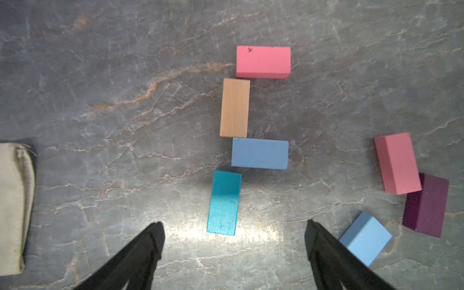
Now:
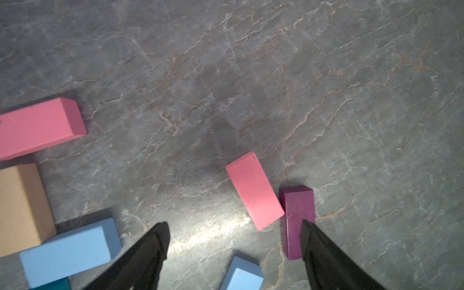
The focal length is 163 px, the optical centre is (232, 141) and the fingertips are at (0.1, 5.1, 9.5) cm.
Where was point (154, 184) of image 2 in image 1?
[318, 130]
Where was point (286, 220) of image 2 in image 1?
[420, 196]
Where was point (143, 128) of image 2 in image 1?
[323, 87]
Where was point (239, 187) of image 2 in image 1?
[392, 154]
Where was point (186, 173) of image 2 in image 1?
[343, 131]
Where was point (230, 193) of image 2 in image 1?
[372, 159]
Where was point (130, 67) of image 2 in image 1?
[326, 44]
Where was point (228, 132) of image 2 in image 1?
[382, 112]
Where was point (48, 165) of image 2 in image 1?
[255, 90]
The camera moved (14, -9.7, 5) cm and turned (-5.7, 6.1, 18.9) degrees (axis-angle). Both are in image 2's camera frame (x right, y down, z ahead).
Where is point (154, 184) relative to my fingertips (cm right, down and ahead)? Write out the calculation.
In image 1: (318, 130)
Lens distortion: small
Without the rotation = (318, 130) rotated by (5.7, -6.1, -18.9) degrees = (288, 91)
Parallax in x = 288 - 154 = 134 px
Pixels from centre = 288 - 232 = 56 px
Depth = (focal length * move right - pixels from centre * move ahead) / parallax = (163 * 14 - 56 * 5) / 134 = (2282 - 280) / 134 = 2002 / 134 = 14.9 cm
Right of the camera ≈ -7.1 cm
Down from the camera ≈ 3.6 cm
From the fingertips = (right, down, depth) - fingertips = (-7.1, 3.6, 14.9) - (0.1, 5.1, 9.5) = (-7.2, -1.5, 5.4) cm
Would the fingertips close on that exact spot? no
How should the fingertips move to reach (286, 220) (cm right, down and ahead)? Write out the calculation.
In image 1: (420, 196)
Lens distortion: small
Without the rotation = (420, 196) rotated by (5.7, -6.1, -18.9) degrees = (387, 121)
Parallax in x = 387 - 286 = 101 px
Pixels from centre = 387 - 232 = 155 px
Depth = (focal length * move right - pixels from centre * move ahead) / parallax = (163 * 14 - 155 * 5) / 101 = (2282 - 775) / 101 = 1507 / 101 = 14.9 cm
Right of the camera ≈ 4.9 cm
Down from the camera ≈ 6.7 cm
From the fingertips = (right, down, depth) - fingertips = (4.9, 6.7, 14.9) - (0.1, 5.1, 9.5) = (4.8, 1.6, 5.4) cm
Would the fingertips close on that exact spot? no
